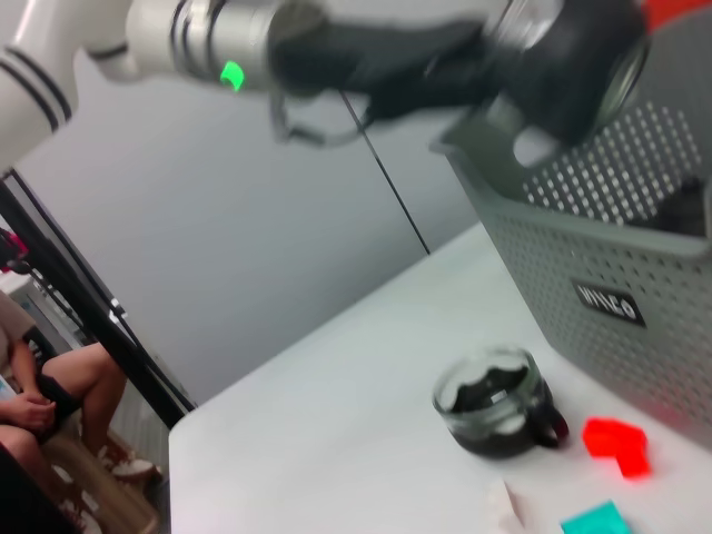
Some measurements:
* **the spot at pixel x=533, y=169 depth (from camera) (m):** 0.526
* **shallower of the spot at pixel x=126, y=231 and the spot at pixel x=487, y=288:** spot at pixel x=487, y=288
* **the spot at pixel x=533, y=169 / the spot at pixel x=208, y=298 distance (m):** 0.524
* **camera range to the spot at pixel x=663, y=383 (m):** 0.369
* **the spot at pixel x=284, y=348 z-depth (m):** 0.949
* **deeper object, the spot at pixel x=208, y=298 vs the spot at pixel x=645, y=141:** spot at pixel x=208, y=298
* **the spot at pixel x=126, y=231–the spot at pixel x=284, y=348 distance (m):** 0.263
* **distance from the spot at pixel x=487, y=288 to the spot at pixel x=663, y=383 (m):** 0.311
